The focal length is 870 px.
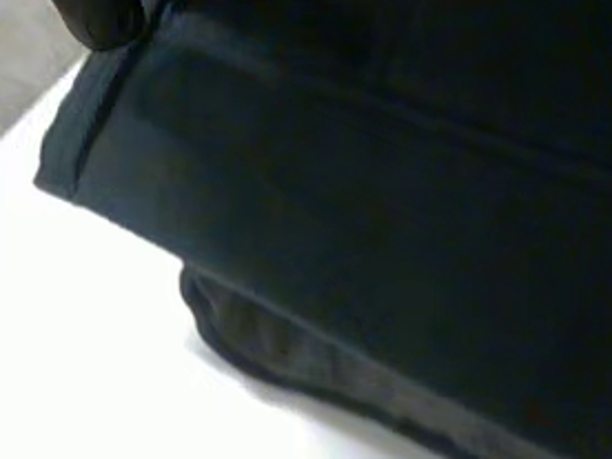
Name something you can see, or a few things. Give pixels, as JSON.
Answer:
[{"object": "cloth", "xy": [504, 198]}]

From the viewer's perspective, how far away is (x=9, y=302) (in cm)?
36.2

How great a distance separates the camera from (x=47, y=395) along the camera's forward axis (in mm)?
283

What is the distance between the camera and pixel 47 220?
406mm

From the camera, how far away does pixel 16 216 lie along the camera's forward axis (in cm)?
44.6
